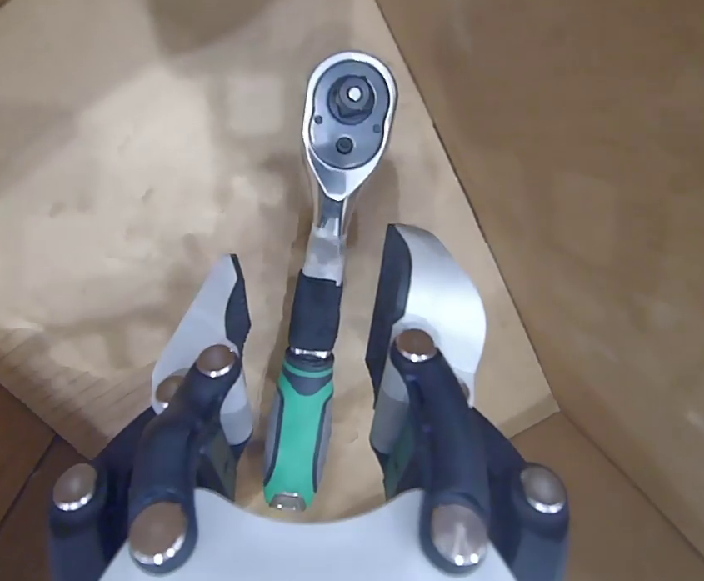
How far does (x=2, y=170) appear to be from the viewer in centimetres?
13.6

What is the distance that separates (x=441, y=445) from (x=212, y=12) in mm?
149

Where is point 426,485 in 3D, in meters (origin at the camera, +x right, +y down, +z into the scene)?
(0.012, 0.032, 0.070)

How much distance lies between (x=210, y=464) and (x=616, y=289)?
10.8 centimetres

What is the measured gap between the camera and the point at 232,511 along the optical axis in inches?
2.54

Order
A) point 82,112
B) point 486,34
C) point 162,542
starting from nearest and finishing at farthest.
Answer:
point 162,542 → point 486,34 → point 82,112

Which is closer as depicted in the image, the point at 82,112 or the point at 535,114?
the point at 535,114

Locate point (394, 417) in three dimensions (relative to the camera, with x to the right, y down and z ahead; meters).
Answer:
(0.008, 0.027, 0.088)

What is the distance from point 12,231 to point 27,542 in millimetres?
121

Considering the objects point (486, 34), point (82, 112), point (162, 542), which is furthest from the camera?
point (82, 112)

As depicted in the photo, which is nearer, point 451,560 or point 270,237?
point 451,560

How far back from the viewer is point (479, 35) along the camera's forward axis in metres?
0.093

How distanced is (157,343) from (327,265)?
91 millimetres

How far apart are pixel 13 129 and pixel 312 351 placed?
136 millimetres

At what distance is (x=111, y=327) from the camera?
17.2 cm

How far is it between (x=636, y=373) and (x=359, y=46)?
0.477 ft

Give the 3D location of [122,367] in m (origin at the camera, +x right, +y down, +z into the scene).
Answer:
(-0.103, 0.036, 0.181)

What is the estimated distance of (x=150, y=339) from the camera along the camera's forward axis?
17.8 cm

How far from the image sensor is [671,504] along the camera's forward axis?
168 mm

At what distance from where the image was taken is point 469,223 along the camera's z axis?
184mm

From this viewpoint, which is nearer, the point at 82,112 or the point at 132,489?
the point at 132,489

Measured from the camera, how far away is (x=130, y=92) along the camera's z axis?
0.438ft

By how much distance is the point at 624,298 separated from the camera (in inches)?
4.35
